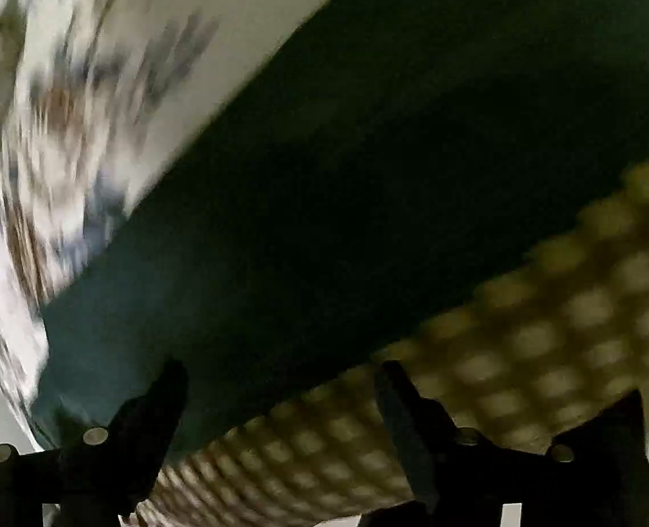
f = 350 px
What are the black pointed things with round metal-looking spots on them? They appear to be parts of the camera's own gripper.
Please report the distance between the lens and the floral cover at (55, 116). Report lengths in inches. Approximately 5.7 inches
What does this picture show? It shows a blurry close view of a dark green fabric lying between a floral-patterned fabric and a yellowish-brown checked one, with black gripper parts along the bottom edge.
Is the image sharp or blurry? Blurry, with visible motion blur.
